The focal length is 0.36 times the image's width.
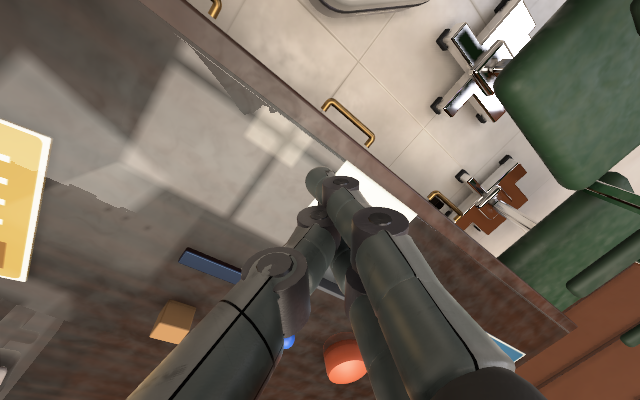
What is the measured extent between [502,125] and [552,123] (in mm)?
726

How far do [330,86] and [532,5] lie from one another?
35.60 inches

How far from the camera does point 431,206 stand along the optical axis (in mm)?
460

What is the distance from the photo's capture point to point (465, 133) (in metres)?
1.267

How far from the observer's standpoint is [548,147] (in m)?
0.712

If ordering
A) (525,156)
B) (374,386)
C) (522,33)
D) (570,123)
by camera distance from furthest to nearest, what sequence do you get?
(525,156) > (522,33) > (570,123) > (374,386)

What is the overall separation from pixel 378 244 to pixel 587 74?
0.893 metres

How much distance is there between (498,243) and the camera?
170.0 centimetres

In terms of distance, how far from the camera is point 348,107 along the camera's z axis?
110.6 cm

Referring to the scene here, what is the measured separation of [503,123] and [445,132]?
0.319 metres

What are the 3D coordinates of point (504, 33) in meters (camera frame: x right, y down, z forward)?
(0.728, -0.657, 0.991)

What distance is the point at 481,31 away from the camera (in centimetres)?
103.2

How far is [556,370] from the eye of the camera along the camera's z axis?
68.29 inches

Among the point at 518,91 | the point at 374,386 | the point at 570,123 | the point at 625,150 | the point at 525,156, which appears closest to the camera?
the point at 374,386

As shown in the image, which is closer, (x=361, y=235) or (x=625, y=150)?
(x=361, y=235)

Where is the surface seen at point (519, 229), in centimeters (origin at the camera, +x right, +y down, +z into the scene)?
(132.9, 19.7, 167.2)

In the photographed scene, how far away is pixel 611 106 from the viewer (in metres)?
0.666

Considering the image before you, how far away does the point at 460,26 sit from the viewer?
95.8 cm

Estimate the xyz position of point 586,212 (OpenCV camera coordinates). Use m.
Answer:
(0.909, 0.043, 0.856)

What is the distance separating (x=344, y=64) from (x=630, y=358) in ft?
7.860

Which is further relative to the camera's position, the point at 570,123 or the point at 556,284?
the point at 556,284

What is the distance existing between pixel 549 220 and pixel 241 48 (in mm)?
1139
